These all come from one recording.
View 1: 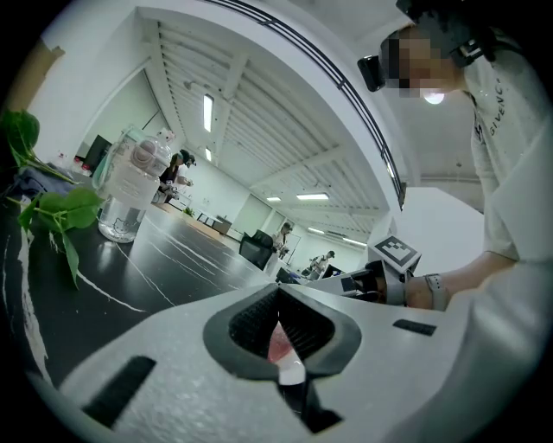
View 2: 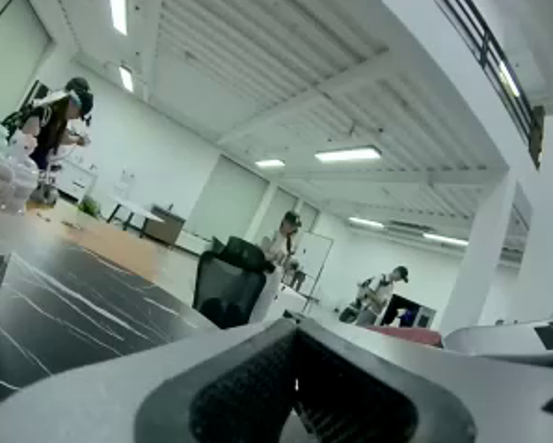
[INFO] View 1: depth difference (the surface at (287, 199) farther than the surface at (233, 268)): 415 cm
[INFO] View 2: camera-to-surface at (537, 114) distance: 275 cm
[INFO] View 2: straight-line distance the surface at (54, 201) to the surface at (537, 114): 537 cm
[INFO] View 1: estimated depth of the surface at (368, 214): 292 cm
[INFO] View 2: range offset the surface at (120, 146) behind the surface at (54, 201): 314 cm
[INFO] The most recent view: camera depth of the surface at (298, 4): 181 cm
